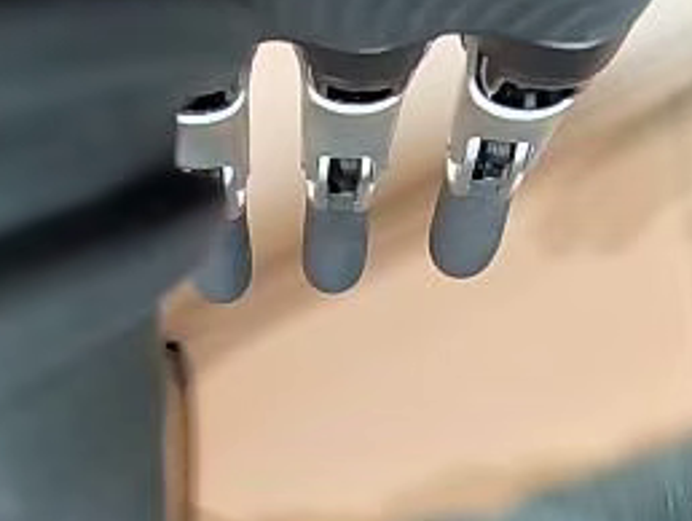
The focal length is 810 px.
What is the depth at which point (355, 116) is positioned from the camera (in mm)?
161

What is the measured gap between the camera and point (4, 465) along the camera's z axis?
0.057 meters

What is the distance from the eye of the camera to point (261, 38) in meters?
0.084

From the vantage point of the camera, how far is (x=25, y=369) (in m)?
0.056

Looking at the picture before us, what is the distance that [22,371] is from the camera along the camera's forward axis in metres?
0.056

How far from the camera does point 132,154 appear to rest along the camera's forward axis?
0.204 feet

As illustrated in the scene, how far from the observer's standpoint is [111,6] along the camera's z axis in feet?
0.181

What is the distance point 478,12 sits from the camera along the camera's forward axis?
0.298ft
